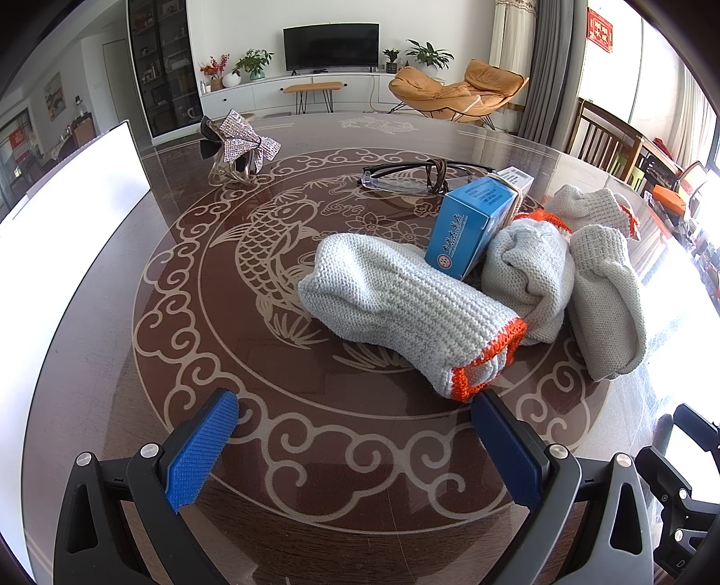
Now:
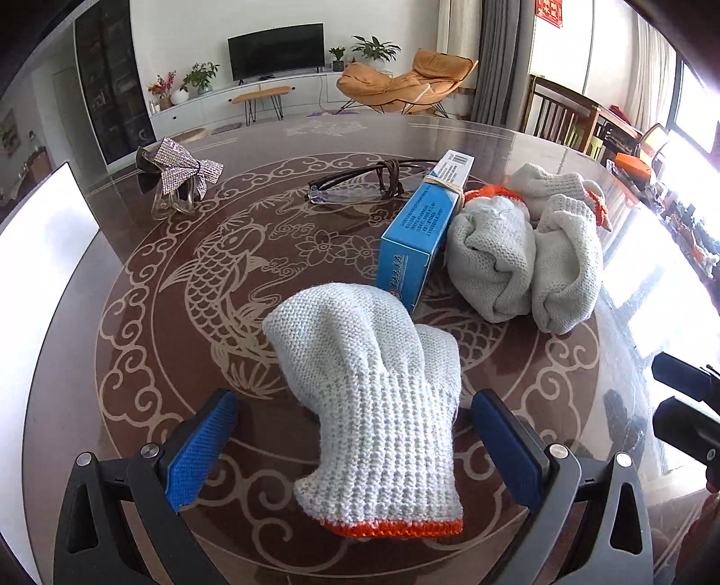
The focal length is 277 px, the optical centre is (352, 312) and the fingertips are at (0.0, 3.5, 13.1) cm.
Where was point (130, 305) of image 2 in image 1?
[179, 256]
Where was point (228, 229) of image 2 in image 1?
[282, 201]
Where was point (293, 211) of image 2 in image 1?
[345, 193]
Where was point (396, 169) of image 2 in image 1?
[443, 169]
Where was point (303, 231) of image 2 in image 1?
[354, 211]
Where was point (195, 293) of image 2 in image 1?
[246, 251]
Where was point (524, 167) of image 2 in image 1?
[565, 187]
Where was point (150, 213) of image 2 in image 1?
[207, 178]
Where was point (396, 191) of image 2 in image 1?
[441, 188]
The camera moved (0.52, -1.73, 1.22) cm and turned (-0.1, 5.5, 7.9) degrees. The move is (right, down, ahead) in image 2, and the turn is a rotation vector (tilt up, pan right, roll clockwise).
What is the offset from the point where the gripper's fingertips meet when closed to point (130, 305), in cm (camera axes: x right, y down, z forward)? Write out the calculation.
Same point in image 1: (179, 256)
Lens distortion: too large to triangulate
Estimated depth ≈ 14.4 cm
Right of the camera ≈ -15.1 cm
Down from the camera ≈ -0.5 cm
From the fingertips = (right, down, depth) − fingertips = (-15.1, -0.5, 14.4) − (0.0, 3.5, 13.1) = (-15.1, -4.0, 1.3) cm
Between the fingers? no
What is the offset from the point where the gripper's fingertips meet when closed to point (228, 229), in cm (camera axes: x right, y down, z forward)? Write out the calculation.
Same point in image 1: (282, 201)
Lens distortion: large, but it has little effect on this depth
With the camera's turn undone = (282, 201) rotated by (0.1, -5.5, -7.9) degrees = (238, 210)
Disparity in y = 210 − 229 = -19 px
Pixels from centre = 210 − 312 = -102 px
Depth = (focal length × move down − pixels from centre × move ahead) ÷ disparity = (277 × (-1.73) − (-102) × 1.22) ÷ (-19) = (-479.21 − (-124.44)) ÷ (-19) = -354.77 ÷ (-19) = 18.7 cm
Right of the camera ≈ -9.4 cm
Down from the camera ≈ -6.2 cm
From the fingertips = (right, down, depth) − fingertips = (-9.4, -6.2, 18.7) − (0.0, 3.5, 13.1) = (-9.4, -9.7, 5.6) cm
Between the fingers? no
